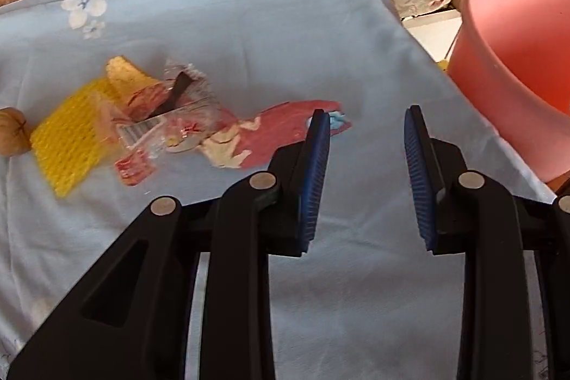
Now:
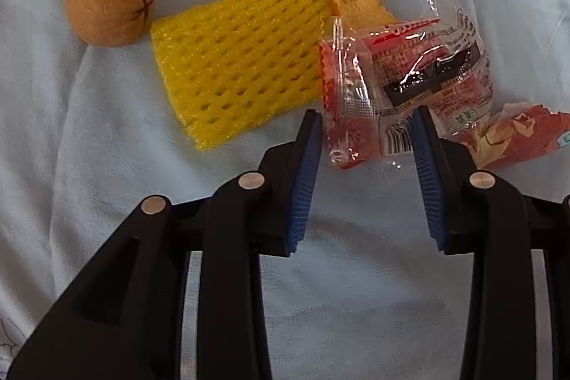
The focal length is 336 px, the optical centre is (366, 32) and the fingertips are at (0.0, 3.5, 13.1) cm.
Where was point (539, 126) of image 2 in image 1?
[261, 121]
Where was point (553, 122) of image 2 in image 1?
[277, 114]
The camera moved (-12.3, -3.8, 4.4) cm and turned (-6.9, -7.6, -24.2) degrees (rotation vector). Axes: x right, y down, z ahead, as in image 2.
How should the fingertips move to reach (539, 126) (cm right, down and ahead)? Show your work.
Same point in image 1: (261, 121)
Lens distortion: too large to triangulate
Depth by eye: about 13.6 cm
Right of the camera: about 8.0 cm
Down from the camera: about 4.4 cm
From the fingertips = (right, down, depth) - fingertips = (8.0, 4.4, 13.6) - (0.0, 3.5, 13.1) = (8.0, 0.9, 0.5) cm
Between the fingers? no
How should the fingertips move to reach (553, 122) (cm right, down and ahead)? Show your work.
Same point in image 1: (277, 114)
Lens distortion: too large to triangulate
Depth by eye: about 14.0 cm
Right of the camera: about 9.0 cm
Down from the camera: about 4.4 cm
From the fingertips = (right, down, depth) - fingertips = (9.0, 4.4, 14.0) - (0.0, 3.5, 13.1) = (9.0, 0.9, 0.9) cm
Between the fingers? no
